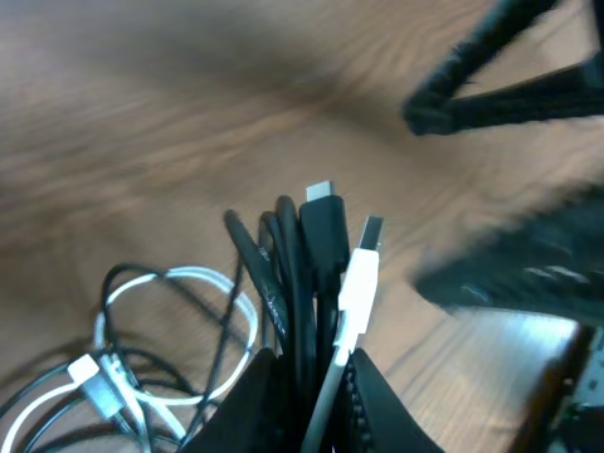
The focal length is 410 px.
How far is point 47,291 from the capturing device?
275mm

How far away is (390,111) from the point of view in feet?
1.621

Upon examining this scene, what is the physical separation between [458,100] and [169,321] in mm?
247

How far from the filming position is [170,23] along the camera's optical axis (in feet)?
1.340

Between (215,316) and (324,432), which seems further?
(215,316)

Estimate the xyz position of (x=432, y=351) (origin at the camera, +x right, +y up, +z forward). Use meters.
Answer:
(0.123, -0.119, 0.383)

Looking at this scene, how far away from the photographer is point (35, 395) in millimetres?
251

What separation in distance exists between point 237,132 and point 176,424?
0.251 m

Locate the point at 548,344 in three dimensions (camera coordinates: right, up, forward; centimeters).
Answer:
(27.7, -13.3, 45.0)

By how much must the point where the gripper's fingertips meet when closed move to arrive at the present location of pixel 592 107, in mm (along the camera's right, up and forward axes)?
(95, 73, 37)

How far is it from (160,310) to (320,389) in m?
0.245

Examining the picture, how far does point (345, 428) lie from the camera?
0.076 meters

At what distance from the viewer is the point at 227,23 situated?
44.1cm

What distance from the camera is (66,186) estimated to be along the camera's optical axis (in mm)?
307

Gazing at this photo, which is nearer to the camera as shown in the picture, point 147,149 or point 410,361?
point 147,149

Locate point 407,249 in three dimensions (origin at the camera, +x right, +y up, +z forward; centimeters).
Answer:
(10.8, -2.4, 41.8)

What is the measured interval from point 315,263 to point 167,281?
242 mm

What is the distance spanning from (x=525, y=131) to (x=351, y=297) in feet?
2.084

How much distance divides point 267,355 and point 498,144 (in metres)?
0.573

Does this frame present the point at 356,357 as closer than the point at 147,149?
Yes

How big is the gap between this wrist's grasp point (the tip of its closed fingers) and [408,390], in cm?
29.8

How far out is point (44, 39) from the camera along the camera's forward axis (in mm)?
346

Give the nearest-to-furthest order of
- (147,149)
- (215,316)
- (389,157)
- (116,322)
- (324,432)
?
(324,432), (116,322), (215,316), (147,149), (389,157)

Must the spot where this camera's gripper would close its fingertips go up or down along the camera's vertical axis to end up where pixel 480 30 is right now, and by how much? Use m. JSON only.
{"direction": "up", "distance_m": 0.093}

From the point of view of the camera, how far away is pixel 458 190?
48.9 cm

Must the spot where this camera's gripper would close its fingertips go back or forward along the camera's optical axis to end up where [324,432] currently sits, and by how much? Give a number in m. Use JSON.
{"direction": "back", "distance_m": 0.017}

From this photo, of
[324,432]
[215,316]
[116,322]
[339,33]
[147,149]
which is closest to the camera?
[324,432]
